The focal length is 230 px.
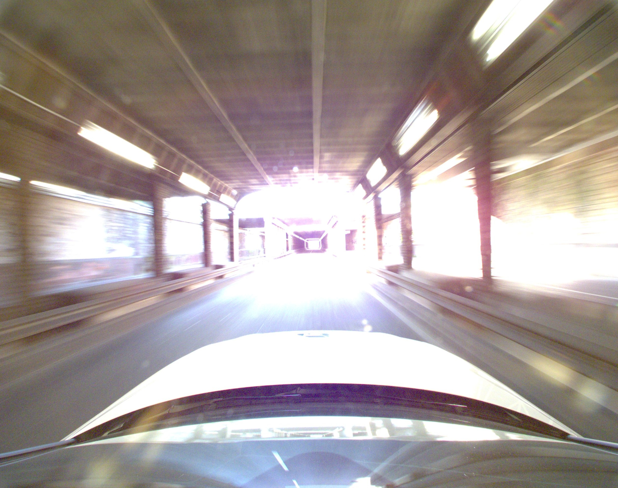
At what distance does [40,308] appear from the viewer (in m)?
3.74

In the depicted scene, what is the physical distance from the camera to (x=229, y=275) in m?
11.8

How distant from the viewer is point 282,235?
32709 millimetres

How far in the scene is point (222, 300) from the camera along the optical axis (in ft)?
23.2

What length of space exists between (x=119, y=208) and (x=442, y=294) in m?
16.2

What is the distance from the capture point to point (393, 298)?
233 inches

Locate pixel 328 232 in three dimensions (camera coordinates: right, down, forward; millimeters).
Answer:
(2888, -1936, 45085)

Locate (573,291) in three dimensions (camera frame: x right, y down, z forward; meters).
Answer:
(6.55, 1.22, 5.83)

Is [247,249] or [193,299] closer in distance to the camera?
[193,299]

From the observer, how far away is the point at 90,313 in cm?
445

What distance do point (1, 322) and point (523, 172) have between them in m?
15.3

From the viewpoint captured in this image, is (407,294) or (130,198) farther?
(130,198)

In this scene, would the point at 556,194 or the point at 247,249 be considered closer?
the point at 556,194

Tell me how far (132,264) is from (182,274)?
8578mm

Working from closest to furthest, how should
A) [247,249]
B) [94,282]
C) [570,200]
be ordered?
1. [94,282]
2. [570,200]
3. [247,249]

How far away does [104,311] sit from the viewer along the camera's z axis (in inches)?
190

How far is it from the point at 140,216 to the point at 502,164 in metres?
17.8

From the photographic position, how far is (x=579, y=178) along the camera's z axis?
7.75 m

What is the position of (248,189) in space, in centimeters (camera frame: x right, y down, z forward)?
(-358, -291, 1274)

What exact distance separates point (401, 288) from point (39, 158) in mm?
8010

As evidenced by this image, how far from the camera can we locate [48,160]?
4114mm

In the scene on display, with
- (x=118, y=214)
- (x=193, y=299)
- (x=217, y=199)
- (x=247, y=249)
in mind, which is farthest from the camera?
(x=247, y=249)

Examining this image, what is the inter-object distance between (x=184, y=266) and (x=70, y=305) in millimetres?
5094
